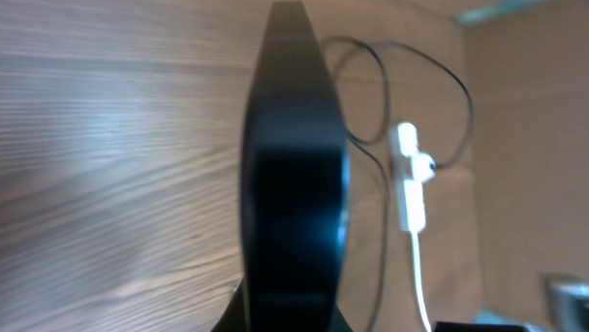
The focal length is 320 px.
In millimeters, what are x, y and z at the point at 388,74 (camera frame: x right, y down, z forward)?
(181, -176, 605)

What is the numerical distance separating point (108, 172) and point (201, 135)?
0.334 feet

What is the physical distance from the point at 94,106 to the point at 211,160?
4.94 inches

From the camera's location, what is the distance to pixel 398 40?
2.073 feet

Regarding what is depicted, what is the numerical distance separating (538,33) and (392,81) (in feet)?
1.43

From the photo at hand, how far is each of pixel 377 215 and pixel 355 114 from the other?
18.7cm

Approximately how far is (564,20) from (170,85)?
0.86 meters

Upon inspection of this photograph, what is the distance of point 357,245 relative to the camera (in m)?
0.53

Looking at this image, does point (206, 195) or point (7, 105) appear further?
point (206, 195)

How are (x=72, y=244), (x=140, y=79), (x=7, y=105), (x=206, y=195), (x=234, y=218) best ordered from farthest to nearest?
(x=234, y=218) → (x=206, y=195) → (x=140, y=79) → (x=72, y=244) → (x=7, y=105)

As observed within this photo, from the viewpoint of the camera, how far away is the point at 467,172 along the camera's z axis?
0.85 metres

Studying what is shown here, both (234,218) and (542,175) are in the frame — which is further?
(542,175)

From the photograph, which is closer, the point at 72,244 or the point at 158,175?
the point at 72,244

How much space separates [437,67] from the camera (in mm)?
745

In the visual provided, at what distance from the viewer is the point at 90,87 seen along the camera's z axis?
11.05 inches

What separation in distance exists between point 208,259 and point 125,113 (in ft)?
0.58

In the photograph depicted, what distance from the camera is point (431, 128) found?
71.6 cm

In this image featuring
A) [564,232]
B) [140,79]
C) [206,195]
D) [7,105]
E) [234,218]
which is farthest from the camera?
[564,232]

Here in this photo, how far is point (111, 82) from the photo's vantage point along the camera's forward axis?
0.29 meters

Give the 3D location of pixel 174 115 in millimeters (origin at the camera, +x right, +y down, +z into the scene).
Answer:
(-127, -54, 331)

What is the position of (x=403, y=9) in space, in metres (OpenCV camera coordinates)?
(0.224, -0.322, 0.646)

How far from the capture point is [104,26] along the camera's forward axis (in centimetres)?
28.9

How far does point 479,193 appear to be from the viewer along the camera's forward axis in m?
0.88
